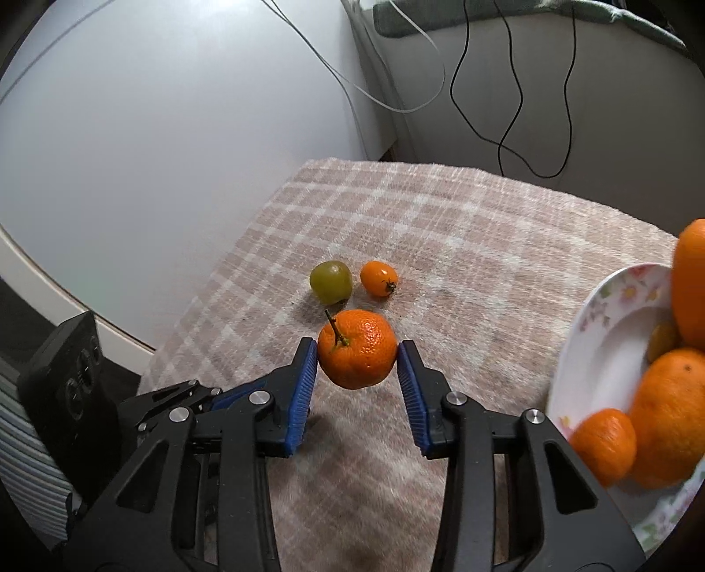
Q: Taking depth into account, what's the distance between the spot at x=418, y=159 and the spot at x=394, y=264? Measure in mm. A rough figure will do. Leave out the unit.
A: 469
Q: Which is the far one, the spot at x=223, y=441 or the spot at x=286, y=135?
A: spot at x=286, y=135
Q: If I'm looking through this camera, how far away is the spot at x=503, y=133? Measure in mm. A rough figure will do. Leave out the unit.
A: 387
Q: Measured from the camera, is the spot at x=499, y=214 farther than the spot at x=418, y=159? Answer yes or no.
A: no
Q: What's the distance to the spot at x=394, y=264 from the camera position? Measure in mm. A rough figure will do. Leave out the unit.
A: 212
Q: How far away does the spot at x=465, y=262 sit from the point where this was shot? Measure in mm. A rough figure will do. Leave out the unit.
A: 188
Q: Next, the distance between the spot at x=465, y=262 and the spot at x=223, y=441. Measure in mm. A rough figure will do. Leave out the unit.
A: 184
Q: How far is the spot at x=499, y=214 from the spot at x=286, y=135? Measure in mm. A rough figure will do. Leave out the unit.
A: 319
